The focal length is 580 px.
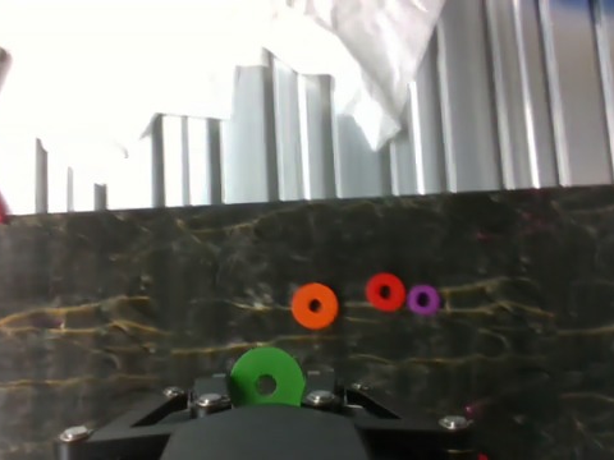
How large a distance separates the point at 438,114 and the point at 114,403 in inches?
11.66

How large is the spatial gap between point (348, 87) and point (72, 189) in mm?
203

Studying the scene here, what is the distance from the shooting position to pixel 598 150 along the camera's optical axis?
16.48 inches

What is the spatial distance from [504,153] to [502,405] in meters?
0.171

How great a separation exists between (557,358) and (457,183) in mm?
133

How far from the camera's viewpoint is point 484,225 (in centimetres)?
40.5

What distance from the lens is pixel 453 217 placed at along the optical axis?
404 millimetres

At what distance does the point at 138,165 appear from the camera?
396 millimetres

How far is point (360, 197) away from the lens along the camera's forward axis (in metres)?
0.403

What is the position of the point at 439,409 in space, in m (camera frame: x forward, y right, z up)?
(0.387, 0.087, -0.118)

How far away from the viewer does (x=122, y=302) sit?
38.3 cm

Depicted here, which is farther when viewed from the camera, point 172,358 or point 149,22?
point 149,22

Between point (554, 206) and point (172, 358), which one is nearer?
point (172, 358)

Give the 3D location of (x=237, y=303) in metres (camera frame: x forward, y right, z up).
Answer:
(0.388, -0.047, -0.050)

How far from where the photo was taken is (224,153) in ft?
1.318

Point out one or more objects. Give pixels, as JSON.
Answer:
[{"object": "Hanoi block", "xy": [266, 376]}]

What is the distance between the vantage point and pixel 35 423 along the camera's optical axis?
37.0cm
